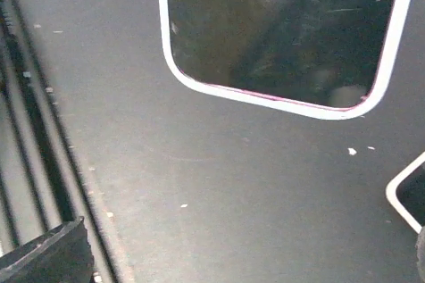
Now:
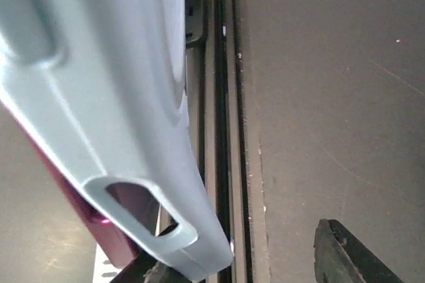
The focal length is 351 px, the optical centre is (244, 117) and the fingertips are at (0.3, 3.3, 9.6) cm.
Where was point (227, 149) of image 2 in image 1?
[60, 178]
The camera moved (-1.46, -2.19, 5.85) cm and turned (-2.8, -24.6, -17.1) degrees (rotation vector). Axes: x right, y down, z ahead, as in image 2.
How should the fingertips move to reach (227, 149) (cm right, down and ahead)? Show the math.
In image 1: (60, 178)
Lens distortion: small
With the camera's turn undone = (60, 178) rotated by (2.8, 24.6, 17.1) degrees = (218, 125)
Shift in y = 125 - 149 = -24 px
Pixels from centre = 125 - 117 = 8 px
Depth = (focal length · move down - pixels from centre · move ahead) / shift = (351 · (-2.19) - 8 · 5.85) / (-24) = (-768.69 - 46.8) / (-24) = -815.49 / (-24) = 34.0 cm
Right of the camera = (x - centre x) · depth / focal length = (227 - 244) · 34.0 / 351 = -1.6 cm
Down from the camera = (y - centre y) · depth / focal length = (149 - 117) · 34.0 / 351 = 3.1 cm
Offset = (right, down, depth) - fingertips = (-1.6, 3.1, 34.0) - (0.3, 3.3, 9.6) = (-1.9, -0.2, 24.4) cm
Between the fingers? no
